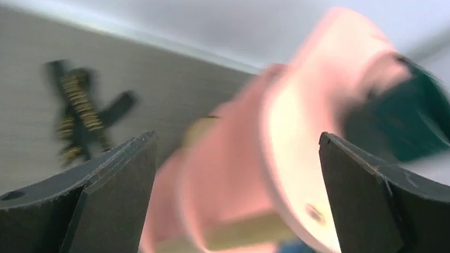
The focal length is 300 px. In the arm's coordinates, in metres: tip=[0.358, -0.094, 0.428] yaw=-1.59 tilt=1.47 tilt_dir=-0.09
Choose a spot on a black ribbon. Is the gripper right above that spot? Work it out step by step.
Black ribbon: pixel (83, 125)
Going straight down, the gripper lands at: (80, 240)
Gap right in the picture ≈ -0.041 m
Gap up in the picture ≈ 0.171 m
Picture right, in the arm's axes = (cos(yaw), sin(yaw)) = (cos(-1.59), sin(-1.59)) = (-0.019, -1.000)
Picture up, in the arm's axes = (-sin(yaw), cos(yaw)) = (1.000, -0.019)
Move = gap right × picture right + gap up × picture up = -0.041 × (-0.019, -1.000) + 0.171 × (1.000, -0.019) = (0.172, 0.038) m
Goal = tip + move = (0.358, -0.094) + (0.172, 0.038) = (0.530, -0.056) m
Length of the move = √(0.172² + 0.038²) = 0.176 m
Lined up (within 0.02 m)? 0.176 ≥ 0.02, so no
